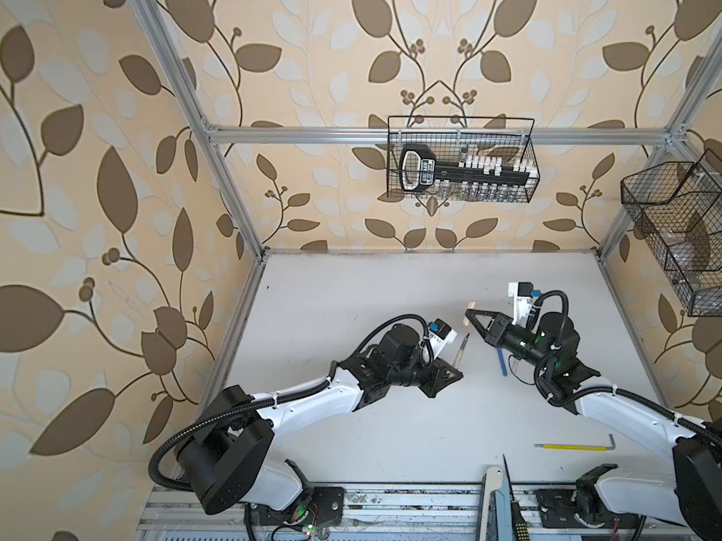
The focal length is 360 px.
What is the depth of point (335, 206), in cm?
111.4
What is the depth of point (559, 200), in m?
1.099
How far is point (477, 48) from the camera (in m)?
0.796
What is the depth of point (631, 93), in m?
0.868
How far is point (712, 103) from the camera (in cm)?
83.9
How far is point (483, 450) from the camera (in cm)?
83.2
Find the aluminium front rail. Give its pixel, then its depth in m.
(290, 524), 0.666 m
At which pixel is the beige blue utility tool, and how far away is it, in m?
(492, 489), 0.749 m
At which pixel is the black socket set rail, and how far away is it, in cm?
(476, 176), 83.5 cm
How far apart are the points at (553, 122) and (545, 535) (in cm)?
93.7
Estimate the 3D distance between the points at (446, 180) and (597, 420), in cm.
59.1
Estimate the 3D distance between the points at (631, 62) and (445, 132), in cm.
43.3
